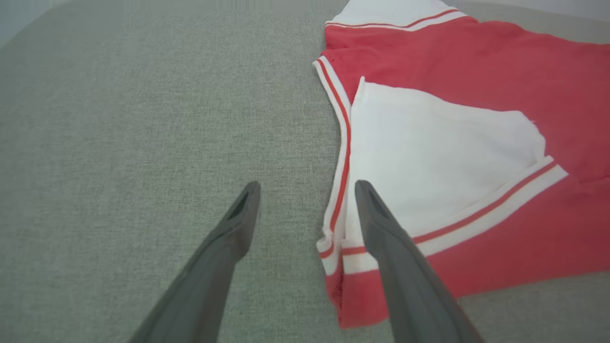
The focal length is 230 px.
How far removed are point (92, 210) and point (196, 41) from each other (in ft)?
0.56

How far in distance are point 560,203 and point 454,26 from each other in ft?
0.64

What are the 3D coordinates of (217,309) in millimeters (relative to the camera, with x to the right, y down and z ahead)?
(-27, 39, 69)

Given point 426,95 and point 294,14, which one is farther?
point 294,14

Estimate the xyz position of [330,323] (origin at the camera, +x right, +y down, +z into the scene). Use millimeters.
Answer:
(14, 76, 121)

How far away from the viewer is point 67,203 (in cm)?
13.9

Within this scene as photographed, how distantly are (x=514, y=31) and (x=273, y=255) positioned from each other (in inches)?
12.95

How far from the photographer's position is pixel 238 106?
0.17 metres

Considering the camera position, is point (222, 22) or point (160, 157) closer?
point (160, 157)

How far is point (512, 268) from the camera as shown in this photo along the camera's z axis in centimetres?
13.3

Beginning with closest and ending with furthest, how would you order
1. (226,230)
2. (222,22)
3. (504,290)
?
(226,230), (504,290), (222,22)

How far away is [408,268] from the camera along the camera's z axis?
6.4 centimetres

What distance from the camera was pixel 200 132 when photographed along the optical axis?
0.530ft

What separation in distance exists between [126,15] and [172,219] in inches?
10.05

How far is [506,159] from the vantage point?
15.4cm

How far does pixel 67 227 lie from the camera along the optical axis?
0.13 meters

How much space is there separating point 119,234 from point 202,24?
21.3 centimetres

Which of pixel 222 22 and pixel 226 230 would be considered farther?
pixel 222 22

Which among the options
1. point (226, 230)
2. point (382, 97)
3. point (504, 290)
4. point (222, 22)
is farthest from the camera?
point (222, 22)

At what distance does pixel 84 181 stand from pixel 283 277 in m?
0.14

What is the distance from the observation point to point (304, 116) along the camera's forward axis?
6.73 inches

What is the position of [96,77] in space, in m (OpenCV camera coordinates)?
(-0.177, -0.088, 0.188)

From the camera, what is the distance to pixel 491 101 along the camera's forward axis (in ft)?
0.60
